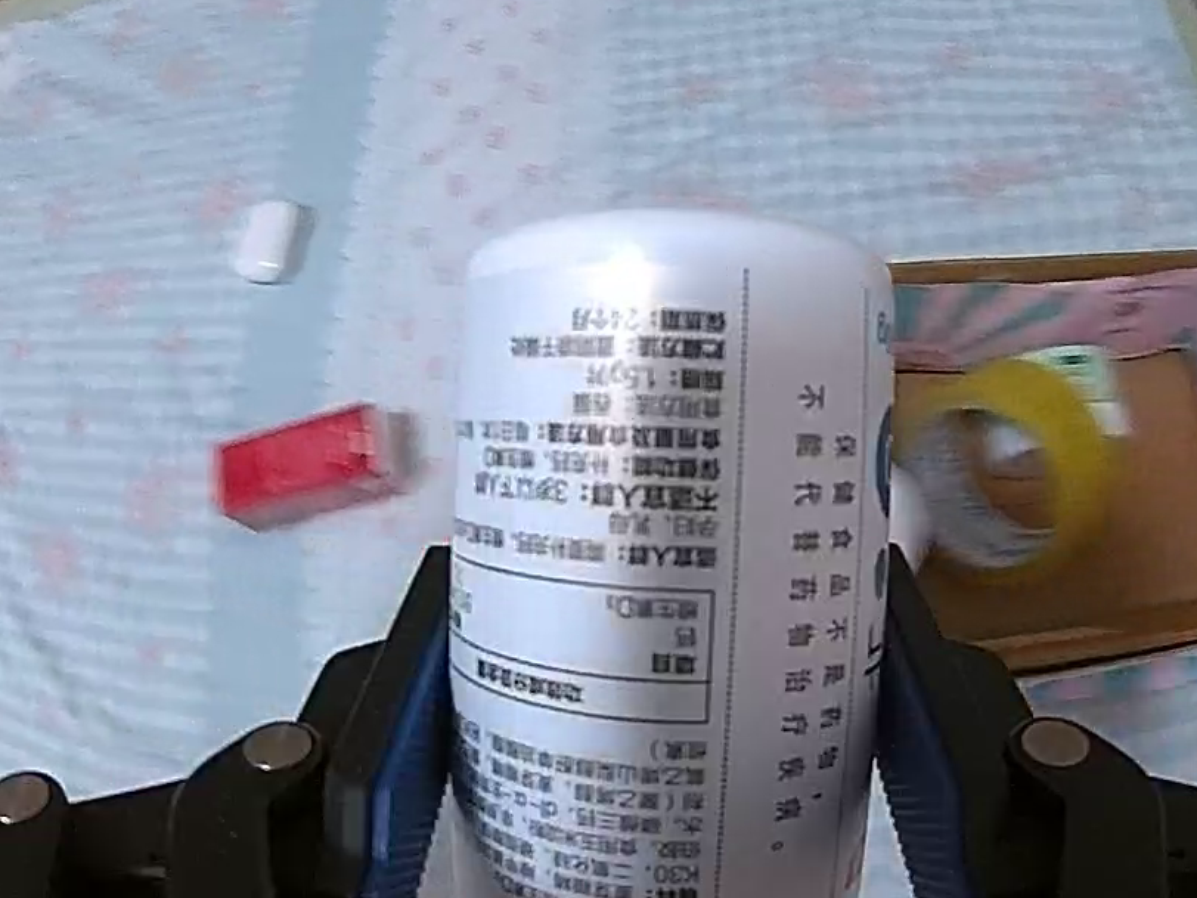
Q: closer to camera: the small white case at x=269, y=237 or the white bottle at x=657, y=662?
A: white bottle
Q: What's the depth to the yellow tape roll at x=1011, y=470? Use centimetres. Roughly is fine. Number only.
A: 40
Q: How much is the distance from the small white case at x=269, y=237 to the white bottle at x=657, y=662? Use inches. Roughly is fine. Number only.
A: 22
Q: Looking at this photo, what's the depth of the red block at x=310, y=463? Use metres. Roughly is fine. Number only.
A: 0.45
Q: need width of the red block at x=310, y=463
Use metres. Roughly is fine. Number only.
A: 0.05
